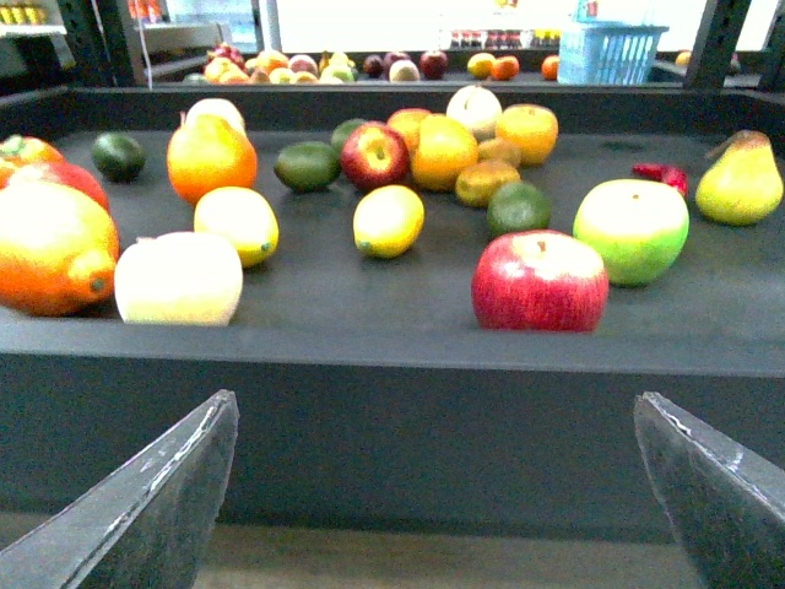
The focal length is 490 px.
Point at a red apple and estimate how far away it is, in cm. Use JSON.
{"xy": [540, 281], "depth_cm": 27.5}
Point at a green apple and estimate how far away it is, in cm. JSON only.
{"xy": [632, 230], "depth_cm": 35.9}
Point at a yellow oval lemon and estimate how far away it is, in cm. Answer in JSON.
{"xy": [389, 220], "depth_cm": 42.7}
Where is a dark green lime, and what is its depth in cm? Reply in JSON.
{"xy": [519, 209], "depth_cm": 45.3}
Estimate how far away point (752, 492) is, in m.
0.070
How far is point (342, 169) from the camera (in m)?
0.590
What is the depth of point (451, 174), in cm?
56.6
